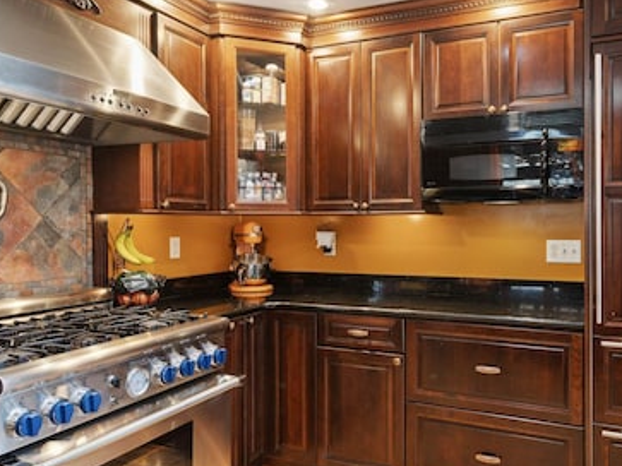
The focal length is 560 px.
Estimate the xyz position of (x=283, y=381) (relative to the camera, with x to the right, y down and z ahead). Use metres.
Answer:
(-0.13, 0.75, 2.84)

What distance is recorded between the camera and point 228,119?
2.92 meters

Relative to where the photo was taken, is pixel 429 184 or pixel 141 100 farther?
pixel 429 184

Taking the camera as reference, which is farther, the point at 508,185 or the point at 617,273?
the point at 508,185

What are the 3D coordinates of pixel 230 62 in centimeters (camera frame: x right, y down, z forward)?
(-40, -86, 294)

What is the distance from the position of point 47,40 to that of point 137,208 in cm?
83

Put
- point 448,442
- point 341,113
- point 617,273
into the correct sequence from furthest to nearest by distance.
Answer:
point 341,113 > point 448,442 > point 617,273

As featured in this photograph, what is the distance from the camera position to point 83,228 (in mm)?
2657

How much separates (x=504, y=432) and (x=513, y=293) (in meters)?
0.78

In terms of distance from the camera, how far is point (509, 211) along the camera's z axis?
285cm

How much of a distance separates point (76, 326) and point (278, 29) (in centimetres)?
179

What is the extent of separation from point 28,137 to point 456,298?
209 centimetres

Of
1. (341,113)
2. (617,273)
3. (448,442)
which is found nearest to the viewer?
(617,273)

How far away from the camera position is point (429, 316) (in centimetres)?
246

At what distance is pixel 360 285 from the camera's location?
3.31 meters

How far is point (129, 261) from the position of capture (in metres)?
2.78

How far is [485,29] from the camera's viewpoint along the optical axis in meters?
2.61

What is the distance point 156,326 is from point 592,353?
168 cm

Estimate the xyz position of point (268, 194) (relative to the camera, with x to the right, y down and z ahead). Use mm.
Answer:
(-216, -201, 3016)

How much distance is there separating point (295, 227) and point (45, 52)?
188cm

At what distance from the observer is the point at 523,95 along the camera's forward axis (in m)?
2.52

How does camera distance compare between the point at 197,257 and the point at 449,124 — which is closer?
the point at 449,124

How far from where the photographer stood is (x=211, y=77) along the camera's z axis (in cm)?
292
